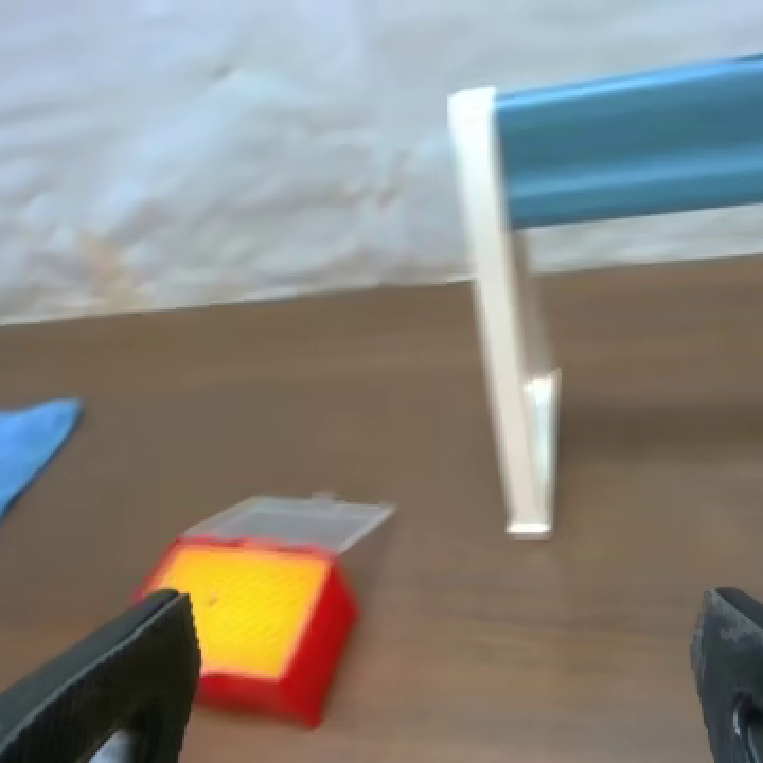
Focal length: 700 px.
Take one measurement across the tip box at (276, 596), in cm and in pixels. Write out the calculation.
Actual size ~ 13.4 cm
Endpoints: (163, 558), (355, 624)
Apparent size = sqrt((355 - 163)**2 + (624 - 558)**2) = 203 px
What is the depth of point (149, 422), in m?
0.68
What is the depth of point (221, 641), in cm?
40.3
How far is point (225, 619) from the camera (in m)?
0.41
